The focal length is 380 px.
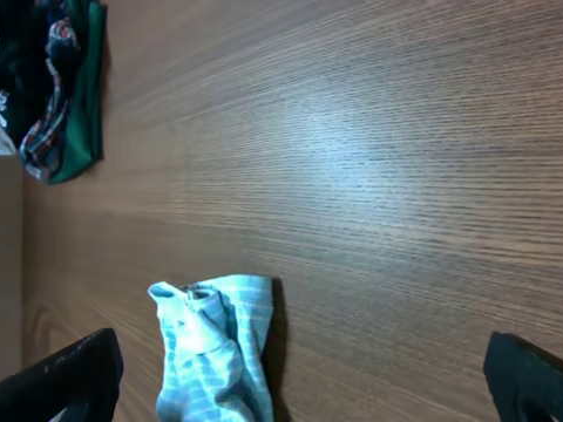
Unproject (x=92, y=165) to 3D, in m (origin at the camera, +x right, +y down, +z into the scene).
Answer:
(-0.268, -0.064, 0.563)

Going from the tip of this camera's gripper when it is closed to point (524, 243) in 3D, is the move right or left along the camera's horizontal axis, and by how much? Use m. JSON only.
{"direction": "right", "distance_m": 0.107}

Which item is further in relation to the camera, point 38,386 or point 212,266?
point 212,266

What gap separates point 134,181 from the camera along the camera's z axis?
46.6 centimetres

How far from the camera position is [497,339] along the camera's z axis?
8.7 cm

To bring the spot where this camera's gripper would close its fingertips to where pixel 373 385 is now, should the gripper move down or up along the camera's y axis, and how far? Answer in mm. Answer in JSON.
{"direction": "down", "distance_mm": 73}

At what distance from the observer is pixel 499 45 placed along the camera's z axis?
17.8 centimetres

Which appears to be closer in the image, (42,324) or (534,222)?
(534,222)

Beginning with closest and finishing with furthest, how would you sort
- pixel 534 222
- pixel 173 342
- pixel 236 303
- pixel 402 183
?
pixel 534 222, pixel 402 183, pixel 236 303, pixel 173 342

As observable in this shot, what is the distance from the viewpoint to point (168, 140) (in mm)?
407

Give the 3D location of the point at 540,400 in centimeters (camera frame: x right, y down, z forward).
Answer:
(5.2, 3.8, 7.1)

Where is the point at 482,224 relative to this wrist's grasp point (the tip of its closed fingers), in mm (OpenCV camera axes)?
(94, -28, 89)

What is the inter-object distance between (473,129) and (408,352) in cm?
12.8

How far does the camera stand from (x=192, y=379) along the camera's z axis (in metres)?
0.311

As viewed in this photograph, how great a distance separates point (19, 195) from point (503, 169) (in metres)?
0.951

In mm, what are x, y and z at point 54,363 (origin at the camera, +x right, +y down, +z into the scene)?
(-43, 29, 75)

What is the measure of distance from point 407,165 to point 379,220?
3.7cm

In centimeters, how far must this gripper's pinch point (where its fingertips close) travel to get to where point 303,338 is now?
18.6

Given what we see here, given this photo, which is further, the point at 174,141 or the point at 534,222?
the point at 174,141

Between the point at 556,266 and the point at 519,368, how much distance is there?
0.111 meters

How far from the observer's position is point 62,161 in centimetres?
56.2

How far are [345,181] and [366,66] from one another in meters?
0.073

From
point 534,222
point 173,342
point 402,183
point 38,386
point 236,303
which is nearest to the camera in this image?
point 38,386

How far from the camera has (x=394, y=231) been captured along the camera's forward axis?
0.719 ft

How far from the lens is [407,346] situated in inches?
8.39

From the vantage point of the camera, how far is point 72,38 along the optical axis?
51.4 cm

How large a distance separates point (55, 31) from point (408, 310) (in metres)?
0.551
